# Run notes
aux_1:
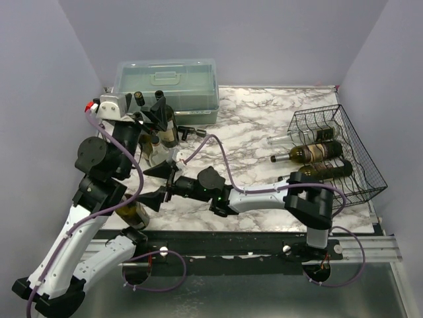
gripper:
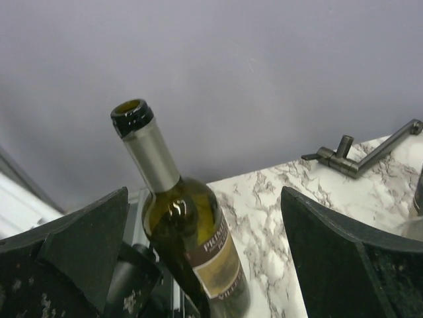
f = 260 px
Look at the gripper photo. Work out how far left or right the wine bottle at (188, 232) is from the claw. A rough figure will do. Left by 15 mm
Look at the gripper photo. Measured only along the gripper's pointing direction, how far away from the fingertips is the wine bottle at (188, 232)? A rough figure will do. 15 mm
